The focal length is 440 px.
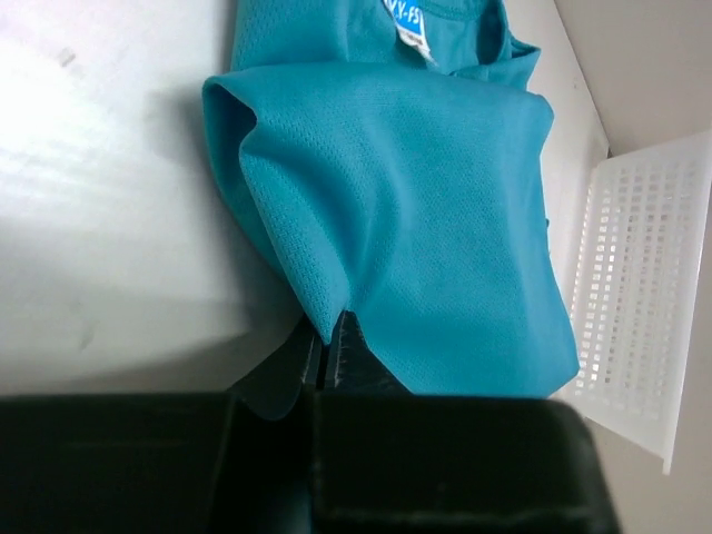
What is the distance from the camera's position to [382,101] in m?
0.130

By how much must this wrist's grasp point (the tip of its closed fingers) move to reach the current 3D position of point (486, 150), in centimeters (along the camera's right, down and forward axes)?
(5.5, -6.0, 0.6)

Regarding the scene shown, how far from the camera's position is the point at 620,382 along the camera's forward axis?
42.6cm

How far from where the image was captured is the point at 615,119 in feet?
1.590

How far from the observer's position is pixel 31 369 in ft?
0.297

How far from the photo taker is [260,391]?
0.257 ft

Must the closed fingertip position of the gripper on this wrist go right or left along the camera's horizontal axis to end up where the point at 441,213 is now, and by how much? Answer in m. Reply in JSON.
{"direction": "right", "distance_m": 0.038}

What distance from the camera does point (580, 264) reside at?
0.469 meters

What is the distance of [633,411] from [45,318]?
48.2 cm

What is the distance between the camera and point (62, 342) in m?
0.095

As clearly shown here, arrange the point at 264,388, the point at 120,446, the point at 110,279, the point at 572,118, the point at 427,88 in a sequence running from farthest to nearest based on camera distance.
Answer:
the point at 572,118
the point at 427,88
the point at 110,279
the point at 264,388
the point at 120,446

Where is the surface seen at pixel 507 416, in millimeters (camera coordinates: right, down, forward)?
(12, 11, 33)

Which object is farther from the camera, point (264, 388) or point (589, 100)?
point (589, 100)

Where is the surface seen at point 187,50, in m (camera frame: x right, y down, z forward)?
(-0.041, -0.056, 0.110)

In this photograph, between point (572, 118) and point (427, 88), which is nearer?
point (427, 88)

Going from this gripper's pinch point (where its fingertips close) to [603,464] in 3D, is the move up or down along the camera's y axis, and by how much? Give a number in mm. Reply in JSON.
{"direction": "down", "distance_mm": 269}

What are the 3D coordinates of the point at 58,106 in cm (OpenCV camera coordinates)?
(-6.0, -3.4, 9.0)

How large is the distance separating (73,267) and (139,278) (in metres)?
0.015

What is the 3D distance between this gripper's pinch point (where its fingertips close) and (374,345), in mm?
17

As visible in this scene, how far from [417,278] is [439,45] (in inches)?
4.48

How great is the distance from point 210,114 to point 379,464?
0.102 metres

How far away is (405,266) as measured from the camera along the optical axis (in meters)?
0.146

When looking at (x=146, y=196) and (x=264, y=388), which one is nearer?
(x=264, y=388)

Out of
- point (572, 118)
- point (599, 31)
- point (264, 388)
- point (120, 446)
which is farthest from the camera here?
point (572, 118)

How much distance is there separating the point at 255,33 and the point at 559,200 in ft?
1.134

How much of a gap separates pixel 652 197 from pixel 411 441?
0.503 meters

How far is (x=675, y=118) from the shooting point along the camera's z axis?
46.6 cm
